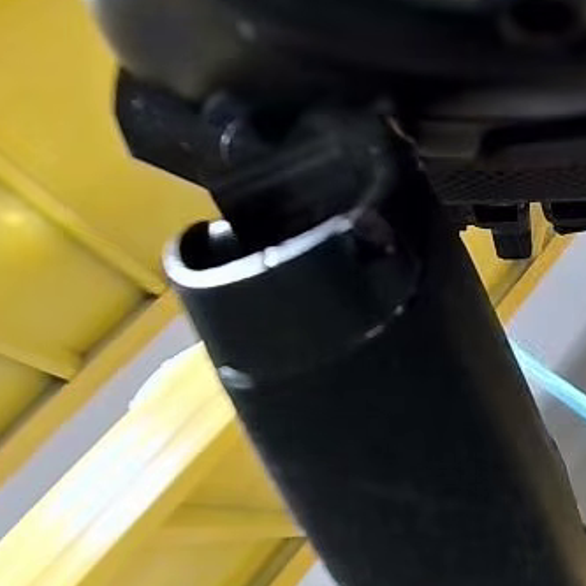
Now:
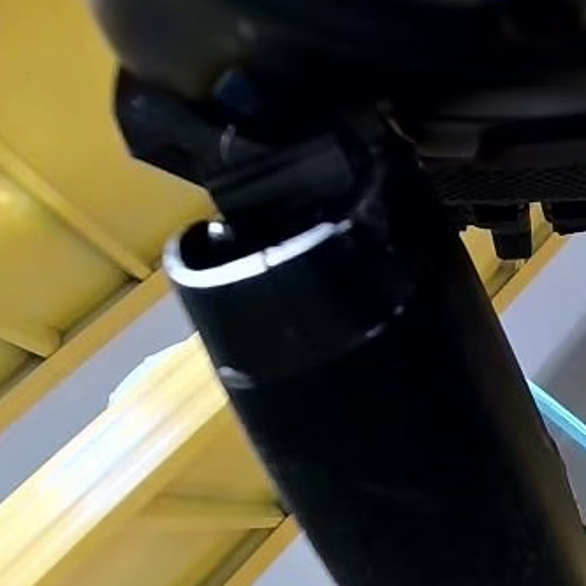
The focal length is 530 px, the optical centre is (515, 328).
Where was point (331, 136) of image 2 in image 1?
on the gripper
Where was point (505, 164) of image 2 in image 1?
on the gripper
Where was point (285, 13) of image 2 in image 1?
on the gripper
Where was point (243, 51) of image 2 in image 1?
on the gripper
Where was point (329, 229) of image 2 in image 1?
on the gripper
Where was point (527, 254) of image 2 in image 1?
on the gripper
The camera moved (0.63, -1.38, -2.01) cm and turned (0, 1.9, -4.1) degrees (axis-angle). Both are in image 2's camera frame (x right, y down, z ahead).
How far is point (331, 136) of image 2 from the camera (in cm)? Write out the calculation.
Match in image 1: it moves with the camera, so can't triangulate
Depth ≈ 5.2 cm
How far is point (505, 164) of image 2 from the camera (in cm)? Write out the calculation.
Match in image 1: it moves with the camera, so can't triangulate
Depth ≈ 6.0 cm
